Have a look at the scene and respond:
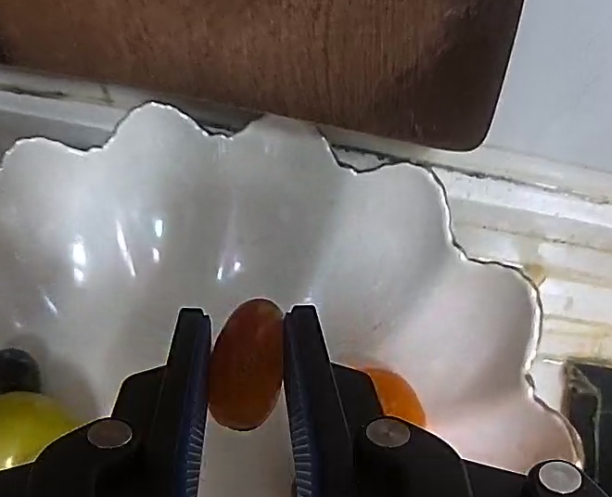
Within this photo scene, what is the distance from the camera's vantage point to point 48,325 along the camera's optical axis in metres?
0.249

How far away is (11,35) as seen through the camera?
210 mm

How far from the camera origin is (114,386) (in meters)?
0.241

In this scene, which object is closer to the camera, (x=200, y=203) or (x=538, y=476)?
(x=538, y=476)

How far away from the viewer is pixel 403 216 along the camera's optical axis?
23.1 cm

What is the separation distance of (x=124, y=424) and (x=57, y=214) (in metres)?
0.188

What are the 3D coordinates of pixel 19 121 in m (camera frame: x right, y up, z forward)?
(-0.166, 0.071, 0.296)

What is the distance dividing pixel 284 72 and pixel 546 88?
0.342 feet

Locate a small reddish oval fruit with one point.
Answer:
(245, 374)

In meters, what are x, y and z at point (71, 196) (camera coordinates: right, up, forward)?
(-0.106, 0.022, 0.244)

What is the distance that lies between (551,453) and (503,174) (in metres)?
0.131

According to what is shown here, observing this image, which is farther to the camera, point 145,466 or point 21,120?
point 21,120

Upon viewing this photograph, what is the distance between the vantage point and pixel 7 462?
0.588 feet

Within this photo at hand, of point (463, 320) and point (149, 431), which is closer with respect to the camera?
point (149, 431)

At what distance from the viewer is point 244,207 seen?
256mm

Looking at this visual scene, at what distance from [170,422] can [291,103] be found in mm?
140

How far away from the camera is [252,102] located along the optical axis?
0.205 metres

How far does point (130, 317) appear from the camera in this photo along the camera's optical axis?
0.840 feet
